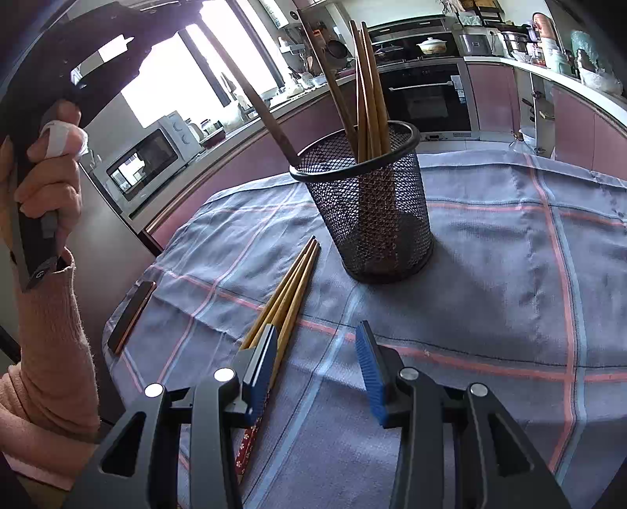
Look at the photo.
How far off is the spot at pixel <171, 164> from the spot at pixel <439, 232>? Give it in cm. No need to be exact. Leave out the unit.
99

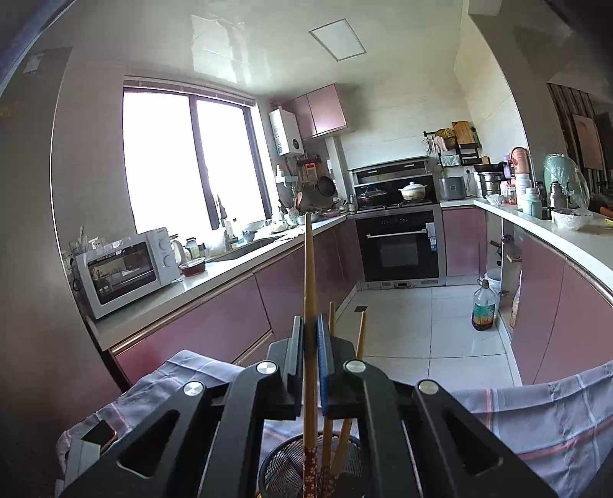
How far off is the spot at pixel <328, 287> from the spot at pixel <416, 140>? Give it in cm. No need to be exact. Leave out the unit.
186

